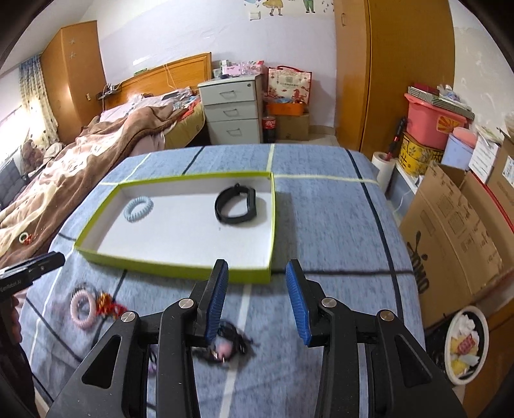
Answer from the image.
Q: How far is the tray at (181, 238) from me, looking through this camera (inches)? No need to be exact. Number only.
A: 9
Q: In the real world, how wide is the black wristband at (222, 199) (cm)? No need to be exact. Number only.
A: 5
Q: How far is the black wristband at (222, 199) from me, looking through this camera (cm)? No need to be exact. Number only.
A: 26
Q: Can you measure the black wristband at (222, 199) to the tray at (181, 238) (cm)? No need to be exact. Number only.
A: 7
